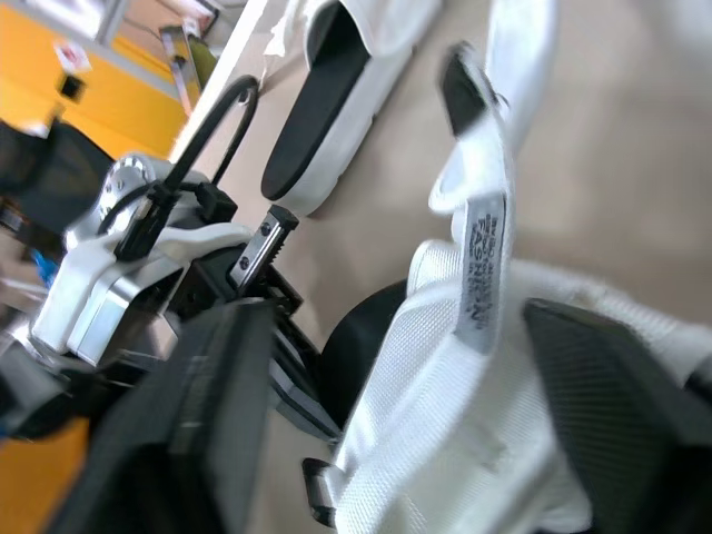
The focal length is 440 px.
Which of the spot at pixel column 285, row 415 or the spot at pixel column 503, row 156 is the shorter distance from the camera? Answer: the spot at pixel column 503, row 156
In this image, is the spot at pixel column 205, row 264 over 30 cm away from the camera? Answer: no
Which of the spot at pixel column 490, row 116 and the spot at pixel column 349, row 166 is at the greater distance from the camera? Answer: the spot at pixel column 349, row 166
